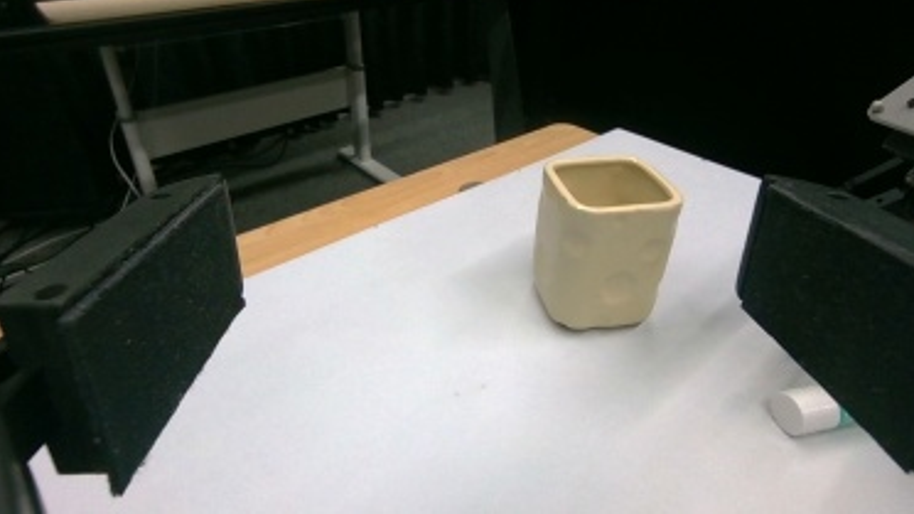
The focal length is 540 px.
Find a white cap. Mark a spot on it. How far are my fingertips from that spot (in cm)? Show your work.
Where the fingertips would meet: at (475, 196), depth ≈ 10.8 cm
White cap: at (804, 409), depth ≈ 31.6 cm
Forward = object depth − fingertip depth = 31.6 − 10.8 = 20.8 cm
Right of the fingertips ≈ 20.6 cm
Down from the fingertips ≈ 11.8 cm
Straight-line distance = √(forward² + right² + down²) = √(20.8² + 20.6² + 11.8²) = 31.6 cm
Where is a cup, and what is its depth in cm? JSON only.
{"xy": [598, 274], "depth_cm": 36.8}
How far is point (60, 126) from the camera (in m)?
1.51
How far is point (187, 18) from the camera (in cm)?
104.9
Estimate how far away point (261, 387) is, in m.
0.36
